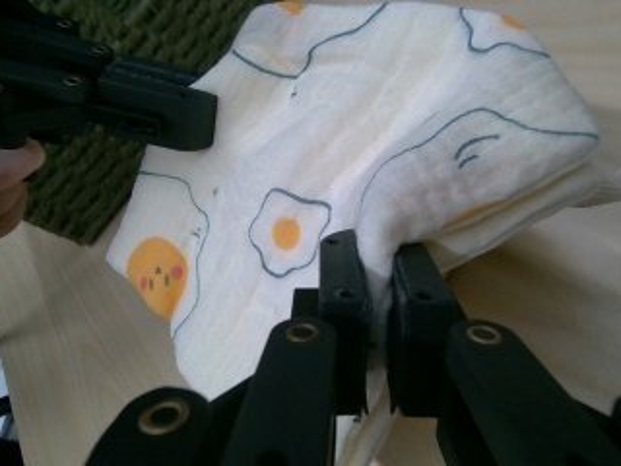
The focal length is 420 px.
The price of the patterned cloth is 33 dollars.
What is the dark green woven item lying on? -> A pale wooden surface
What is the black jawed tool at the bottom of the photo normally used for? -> It is normally used for gripping and holding things.
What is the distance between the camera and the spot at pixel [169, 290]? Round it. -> 18 centimeters
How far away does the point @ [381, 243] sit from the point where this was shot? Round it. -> 9 centimeters
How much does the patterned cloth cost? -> The patterned cloth costs 33 dollars.
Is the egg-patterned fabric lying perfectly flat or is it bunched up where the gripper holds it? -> It is bunched up where the gripper holds it.
